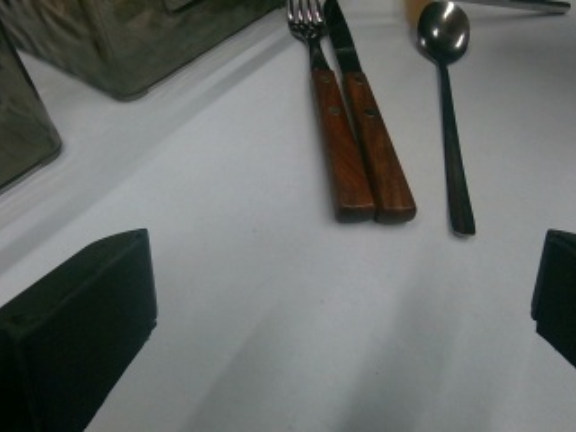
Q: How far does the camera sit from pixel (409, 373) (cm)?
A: 12.6 cm.
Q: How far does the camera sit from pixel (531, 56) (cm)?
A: 25.4 cm.
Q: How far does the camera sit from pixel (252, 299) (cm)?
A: 14.0 cm.
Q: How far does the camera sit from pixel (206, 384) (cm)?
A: 12.2 cm.
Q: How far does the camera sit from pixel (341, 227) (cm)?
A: 16.1 cm.
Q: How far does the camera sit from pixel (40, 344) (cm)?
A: 5.5 cm.
